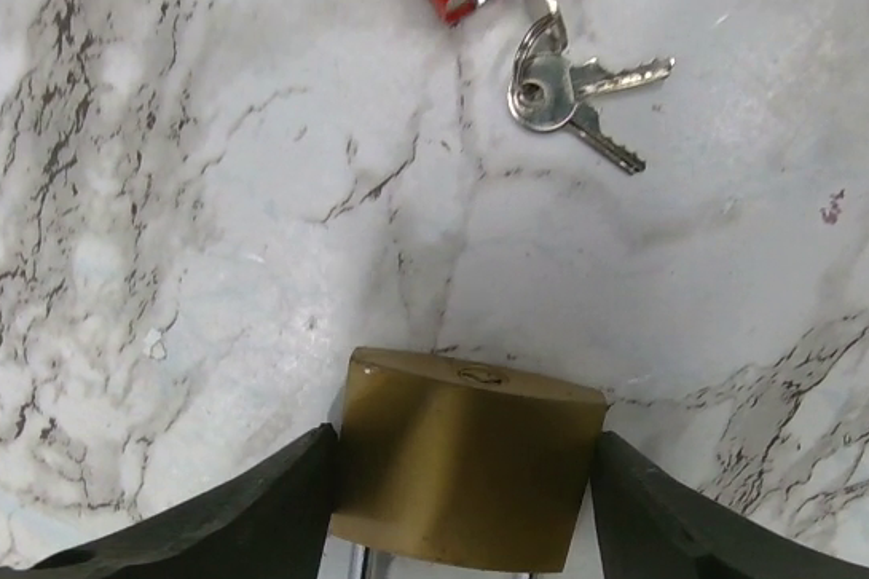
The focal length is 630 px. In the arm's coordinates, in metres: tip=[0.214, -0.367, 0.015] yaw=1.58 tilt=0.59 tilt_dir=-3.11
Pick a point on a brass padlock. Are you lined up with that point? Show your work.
Brass padlock: at (466, 455)
Where the gripper would land: (463, 446)
Offset right in the image ≈ 0.001 m
Offset up in the image ≈ 0.005 m
Image right, in the arm's axes = (cos(yaw), sin(yaw)) = (cos(1.58), sin(1.58)) = (-0.009, 1.000)
Image up, in the arm's axes = (-sin(yaw), cos(yaw)) = (-1.000, -0.009)
Move = offset right * image right + offset up * image up = 0.001 * (-0.009, 1.000) + 0.005 * (-1.000, -0.009) = (-0.005, 0.001) m
Target = tip + move = (0.214, -0.367) + (-0.005, 0.001) = (0.209, -0.366) m
Length of the move = sqrt((-0.005)^2 + 0.001^2) = 0.005 m
Lined up (within 0.02 m)? 0.005 < 0.02, so yes
